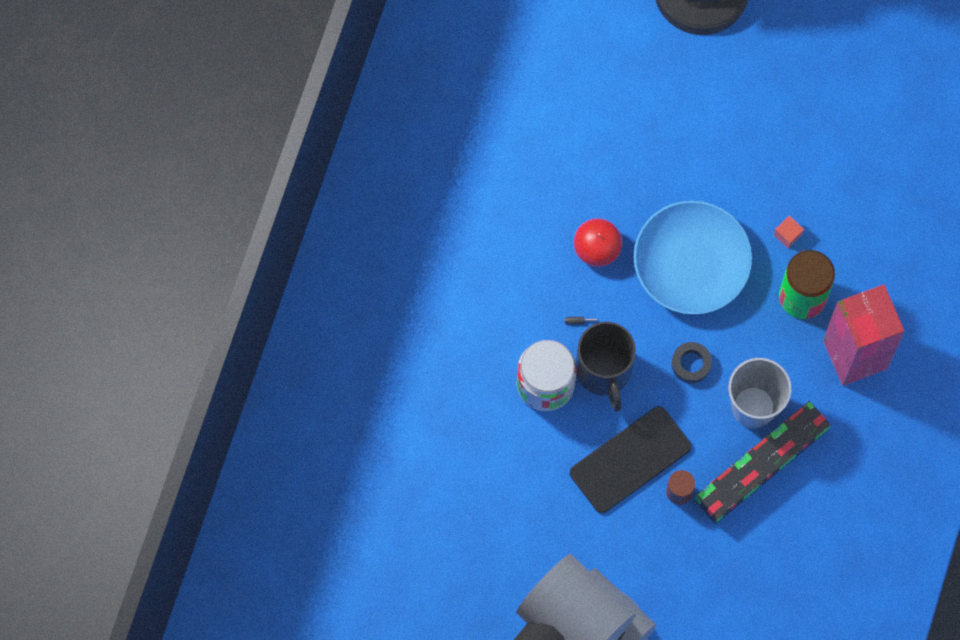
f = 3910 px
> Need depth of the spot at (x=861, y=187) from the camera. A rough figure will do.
5.4 metres
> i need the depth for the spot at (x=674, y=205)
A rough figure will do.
5.4 metres
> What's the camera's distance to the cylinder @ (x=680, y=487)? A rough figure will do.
5.2 metres
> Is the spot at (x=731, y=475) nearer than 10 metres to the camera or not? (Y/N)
Y
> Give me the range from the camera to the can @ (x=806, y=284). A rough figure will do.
5.3 metres
